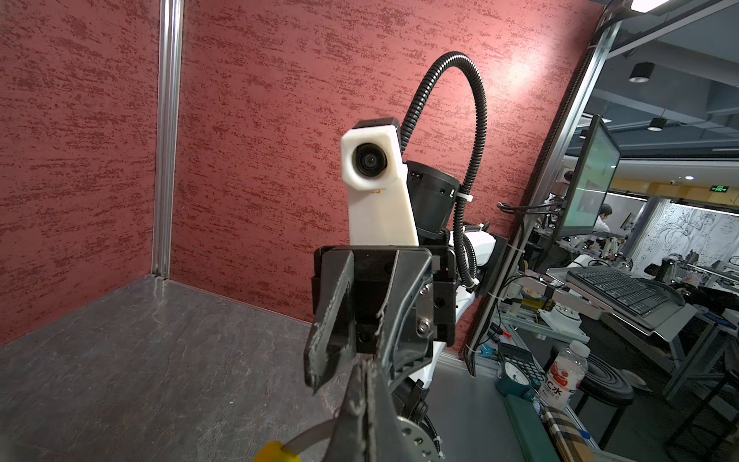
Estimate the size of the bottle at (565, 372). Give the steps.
Physical size ≈ 17.8 cm
Endpoints: (547, 405), (583, 344)
Size in the image = √((583 − 547)² + (405 − 344)²) = 71 px
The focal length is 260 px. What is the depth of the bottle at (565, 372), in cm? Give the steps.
Depth = focal length × physical size ÷ size in the image = 260 × 17.8 ÷ 71 = 65.2 cm
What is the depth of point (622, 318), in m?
0.457
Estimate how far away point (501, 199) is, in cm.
71.4
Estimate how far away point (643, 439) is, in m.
1.816
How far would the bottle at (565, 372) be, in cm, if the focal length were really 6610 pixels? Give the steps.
Depth = focal length × physical size ÷ size in the image = 6610 × 17.8 ÷ 71 = 1657.2 cm
